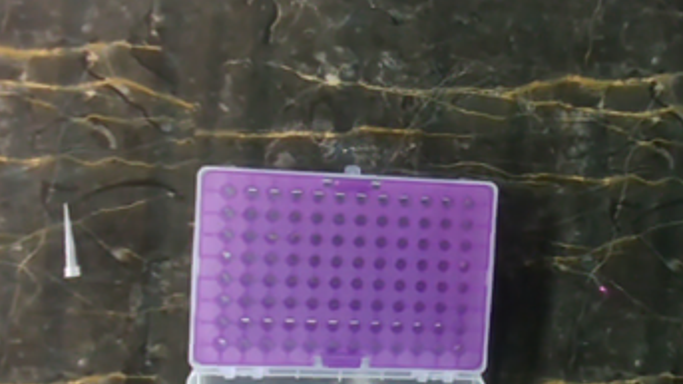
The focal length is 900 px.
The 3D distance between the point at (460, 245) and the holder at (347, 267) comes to 4.8 cm.
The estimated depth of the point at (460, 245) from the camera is 37.1 cm.
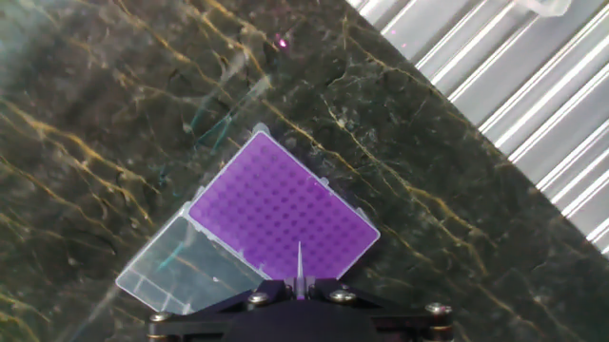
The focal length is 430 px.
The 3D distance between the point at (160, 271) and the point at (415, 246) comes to 21.9 cm.
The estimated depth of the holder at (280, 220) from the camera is 31.4 cm.
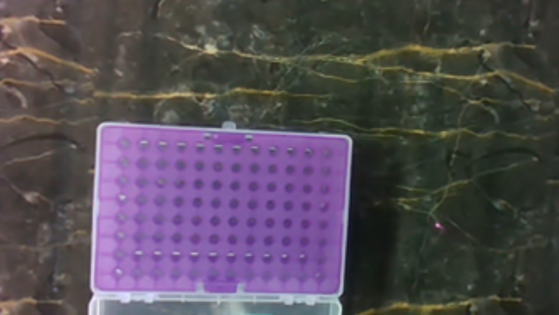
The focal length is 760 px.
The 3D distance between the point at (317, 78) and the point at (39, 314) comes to 19.2 cm.
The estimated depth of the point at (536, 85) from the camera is 42.5 cm.
